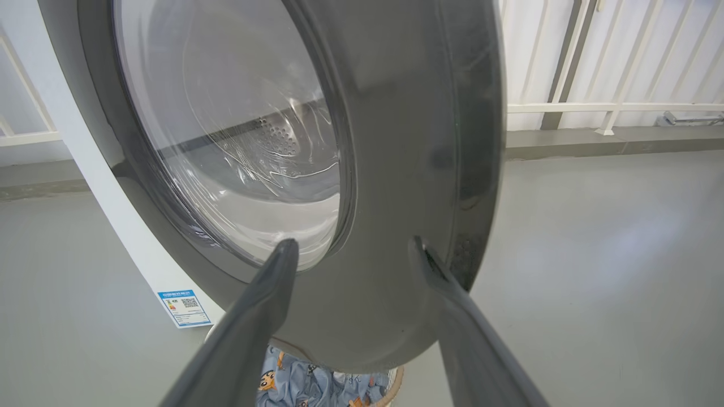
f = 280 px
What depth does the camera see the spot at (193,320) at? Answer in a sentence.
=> Judging by eye, the spot at (193,320) is 56.5 cm from the camera.
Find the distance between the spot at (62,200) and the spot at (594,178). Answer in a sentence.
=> Measured point to point, the spot at (62,200) and the spot at (594,178) are 221.6 cm apart.
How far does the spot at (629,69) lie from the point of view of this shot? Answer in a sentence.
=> The depth at the spot at (629,69) is 130.3 cm.
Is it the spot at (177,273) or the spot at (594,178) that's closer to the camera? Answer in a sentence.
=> In the depth comparison of the spot at (177,273) and the spot at (594,178), the closer one is the spot at (177,273).
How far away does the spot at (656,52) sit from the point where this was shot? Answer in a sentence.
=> Looking through the camera, the spot at (656,52) is about 128.5 cm away.
